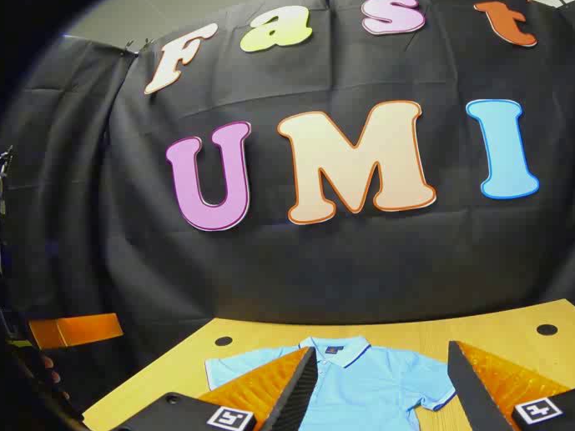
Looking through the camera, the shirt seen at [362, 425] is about 11.1 inches away.
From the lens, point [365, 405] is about 12.7 inches away.
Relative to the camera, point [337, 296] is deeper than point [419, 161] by 3.5 inches.
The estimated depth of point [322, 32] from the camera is 23.9 inches.
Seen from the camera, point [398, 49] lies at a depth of 21.5 inches.
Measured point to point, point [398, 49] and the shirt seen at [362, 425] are 36.8 inches apart.
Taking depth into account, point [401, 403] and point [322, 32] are 39.4 inches apart.
